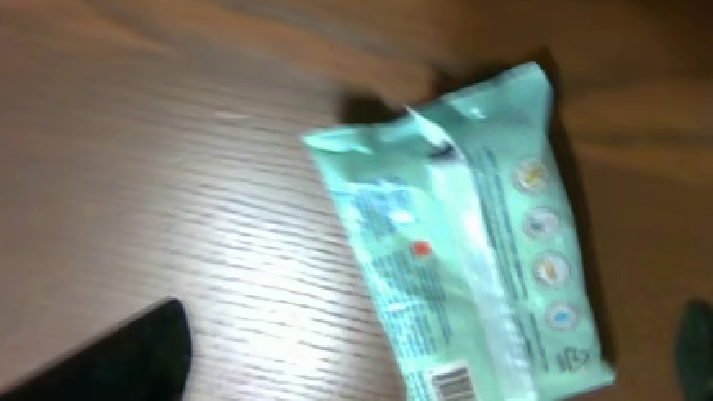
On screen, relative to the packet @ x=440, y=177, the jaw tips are lower.
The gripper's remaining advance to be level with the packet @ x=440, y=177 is 3.1in.
